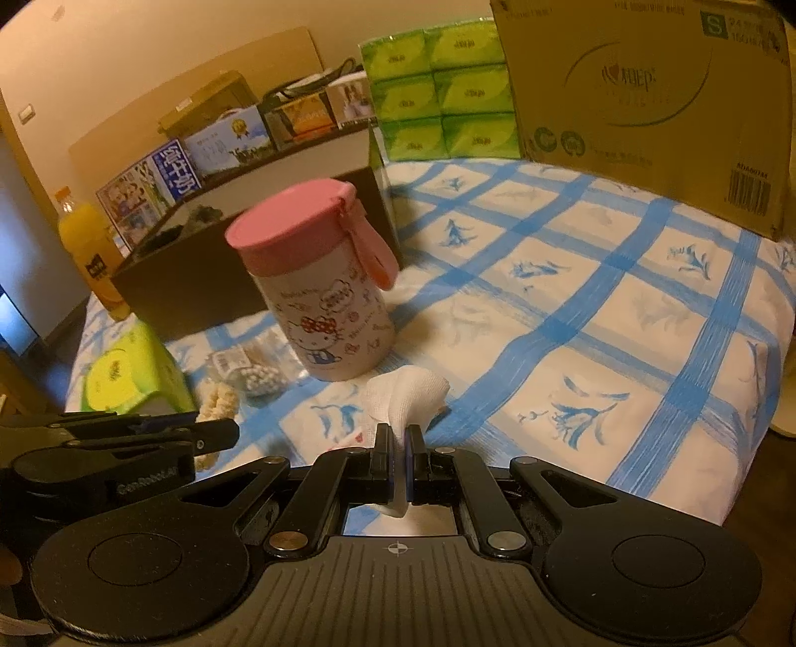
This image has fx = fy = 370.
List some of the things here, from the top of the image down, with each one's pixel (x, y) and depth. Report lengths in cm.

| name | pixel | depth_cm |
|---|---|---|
| green tissue pack | [477, 42] | 41.7 |
| green yellow box | [384, 58] | 50.7 |
| green tissue pack | [486, 89] | 46.8 |
| small cardboard box | [230, 90] | 120.8 |
| small cardboard box | [349, 96] | 62.7 |
| green yellow box | [415, 97] | 53.9 |
| green tissue pack | [493, 135] | 51.9 |
| small cardboard box | [239, 138] | 81.0 |
| green yellow box | [421, 139] | 59.1 |
| small cardboard box | [138, 197] | 78.1 |
| pink hello kitty cup | [311, 249] | 22.3 |
| brown open box | [194, 282] | 36.4 |
| clear plastic bag | [260, 366] | 30.1 |
| green yellow box | [138, 374] | 24.8 |

